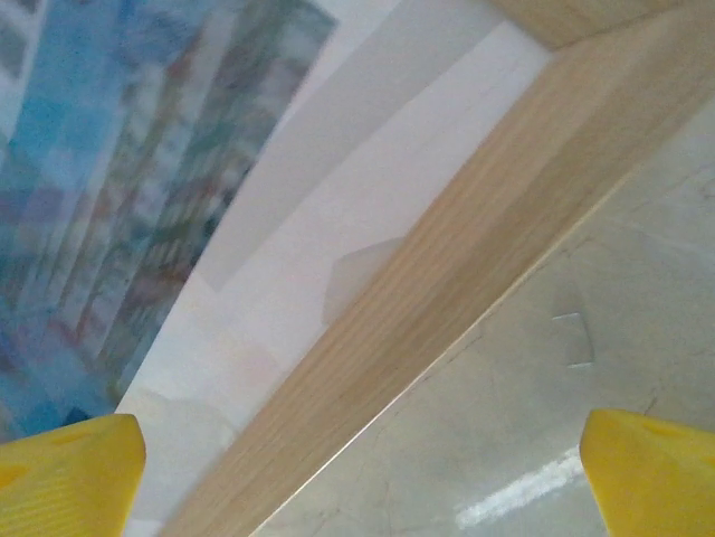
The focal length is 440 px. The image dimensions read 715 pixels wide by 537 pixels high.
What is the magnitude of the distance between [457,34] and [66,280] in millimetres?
170

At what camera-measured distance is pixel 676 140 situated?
0.080 m

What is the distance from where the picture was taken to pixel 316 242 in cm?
12.1

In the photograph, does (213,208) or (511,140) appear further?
(213,208)

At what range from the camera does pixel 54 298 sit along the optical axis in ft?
0.599

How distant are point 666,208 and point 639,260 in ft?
0.035

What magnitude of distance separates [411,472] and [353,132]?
93 millimetres

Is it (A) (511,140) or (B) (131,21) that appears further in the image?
(B) (131,21)

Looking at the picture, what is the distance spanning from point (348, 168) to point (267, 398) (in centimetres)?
7.9

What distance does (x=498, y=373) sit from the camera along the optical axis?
104 millimetres

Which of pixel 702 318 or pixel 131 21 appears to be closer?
pixel 702 318

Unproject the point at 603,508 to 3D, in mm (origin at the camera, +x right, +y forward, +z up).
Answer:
(51, 87, -48)

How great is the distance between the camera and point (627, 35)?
0.254 ft

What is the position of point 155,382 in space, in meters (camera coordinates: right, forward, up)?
(-0.075, 0.166, -0.043)

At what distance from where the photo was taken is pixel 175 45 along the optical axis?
12.8 cm

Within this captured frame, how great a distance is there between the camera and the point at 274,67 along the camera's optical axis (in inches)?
4.53

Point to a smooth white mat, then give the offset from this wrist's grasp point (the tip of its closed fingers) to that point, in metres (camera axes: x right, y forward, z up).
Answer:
[369, 201], offset (0.003, 0.018, 0.052)

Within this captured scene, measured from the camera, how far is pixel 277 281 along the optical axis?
131 mm
